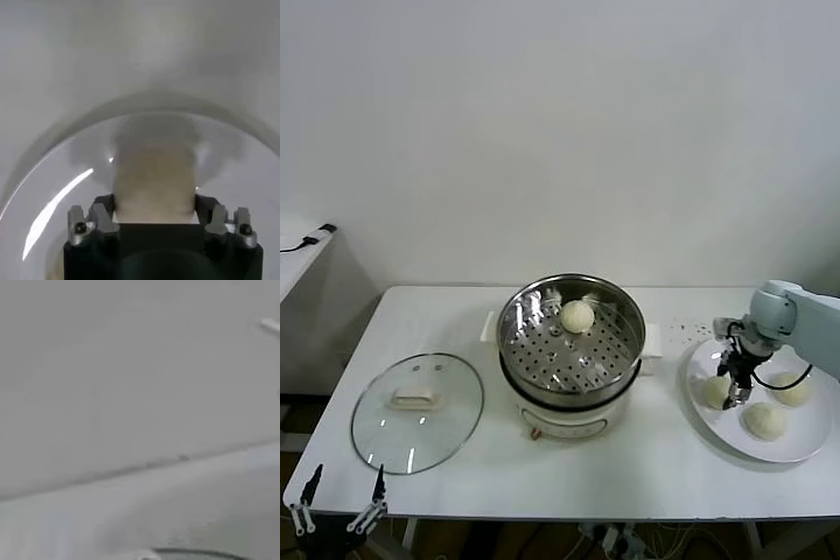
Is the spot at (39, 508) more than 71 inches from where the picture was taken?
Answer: Nope
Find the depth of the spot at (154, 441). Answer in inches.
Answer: 32.2 inches
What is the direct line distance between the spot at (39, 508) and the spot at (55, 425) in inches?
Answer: 4.7 inches
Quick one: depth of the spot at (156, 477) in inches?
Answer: 30.2 inches
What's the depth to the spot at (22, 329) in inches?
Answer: 30.2 inches
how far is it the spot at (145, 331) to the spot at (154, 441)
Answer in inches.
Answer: 5.7 inches
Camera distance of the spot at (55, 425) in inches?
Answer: 31.4 inches
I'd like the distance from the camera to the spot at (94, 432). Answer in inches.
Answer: 31.7 inches
